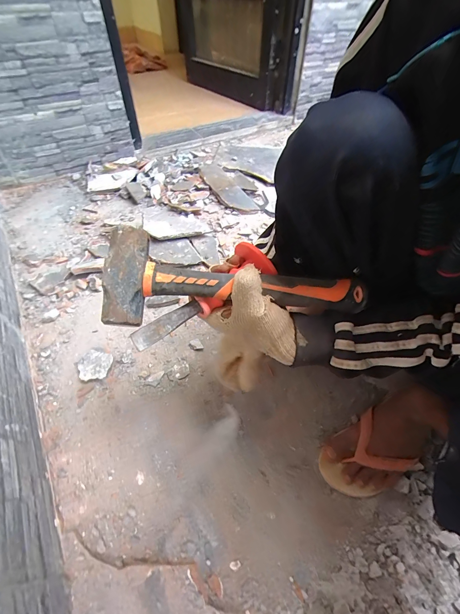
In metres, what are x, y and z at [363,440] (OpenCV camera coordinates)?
(0.203, 0.202, 0.422)

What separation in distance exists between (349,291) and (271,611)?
15.61 inches

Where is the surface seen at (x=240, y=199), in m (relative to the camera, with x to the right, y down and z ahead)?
(0.034, -0.346, 0.895)

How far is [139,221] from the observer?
0.833 m

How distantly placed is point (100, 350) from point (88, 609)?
14.06 inches

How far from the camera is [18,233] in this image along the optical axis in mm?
757

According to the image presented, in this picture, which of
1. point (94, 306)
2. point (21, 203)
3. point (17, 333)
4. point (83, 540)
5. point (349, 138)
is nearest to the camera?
point (349, 138)

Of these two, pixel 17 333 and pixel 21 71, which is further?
pixel 21 71

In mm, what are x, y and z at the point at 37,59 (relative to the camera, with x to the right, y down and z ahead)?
(-438, -562, 632)

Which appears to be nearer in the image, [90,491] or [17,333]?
[90,491]

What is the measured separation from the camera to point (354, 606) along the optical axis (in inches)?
13.30

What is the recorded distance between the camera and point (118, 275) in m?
0.273

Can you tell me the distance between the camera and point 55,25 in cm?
59.7

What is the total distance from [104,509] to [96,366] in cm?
22.8

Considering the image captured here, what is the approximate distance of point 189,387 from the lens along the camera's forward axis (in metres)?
0.520

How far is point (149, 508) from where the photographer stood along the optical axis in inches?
15.77

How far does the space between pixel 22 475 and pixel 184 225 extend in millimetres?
605

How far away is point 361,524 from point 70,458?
0.445m

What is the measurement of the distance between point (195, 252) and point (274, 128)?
2.913 ft

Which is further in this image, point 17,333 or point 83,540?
point 17,333

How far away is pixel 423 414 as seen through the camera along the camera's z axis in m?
0.376

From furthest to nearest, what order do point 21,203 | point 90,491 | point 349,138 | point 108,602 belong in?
point 21,203 > point 90,491 > point 108,602 > point 349,138

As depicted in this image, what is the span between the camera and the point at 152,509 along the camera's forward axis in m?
0.400
